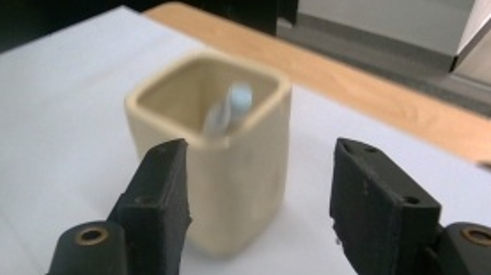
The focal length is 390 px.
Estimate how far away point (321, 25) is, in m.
1.799
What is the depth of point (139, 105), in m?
0.227
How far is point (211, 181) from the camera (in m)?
0.207
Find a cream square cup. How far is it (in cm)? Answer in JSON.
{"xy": [236, 160], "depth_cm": 20.3}
